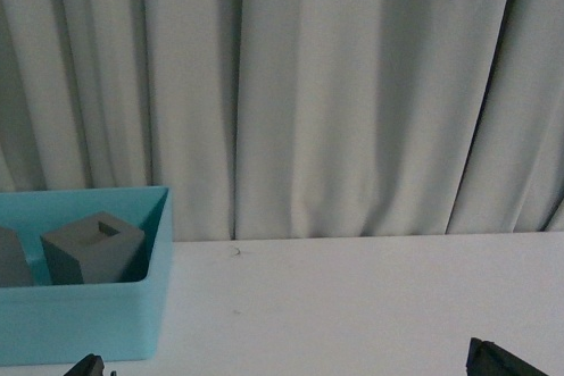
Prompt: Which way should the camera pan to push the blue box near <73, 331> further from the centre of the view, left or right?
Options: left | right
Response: right

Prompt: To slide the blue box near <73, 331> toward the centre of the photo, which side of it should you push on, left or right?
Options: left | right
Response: left

